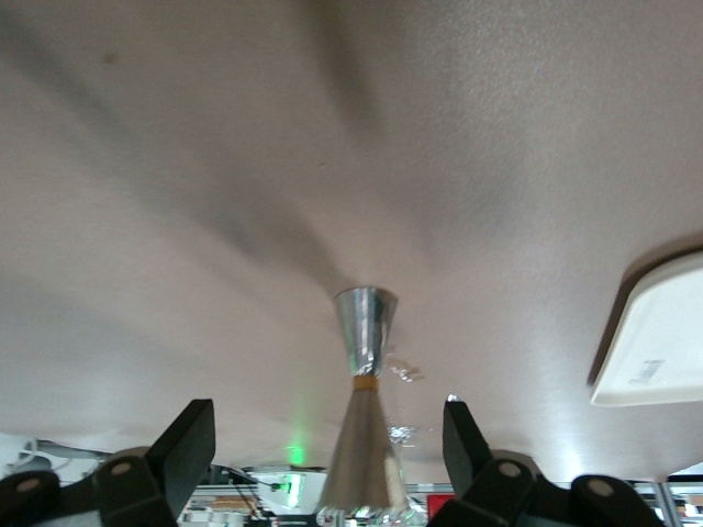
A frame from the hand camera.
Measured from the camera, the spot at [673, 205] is 18 centimeters away.
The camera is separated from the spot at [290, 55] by 12 centimeters.
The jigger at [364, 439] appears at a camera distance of 21 centimeters.
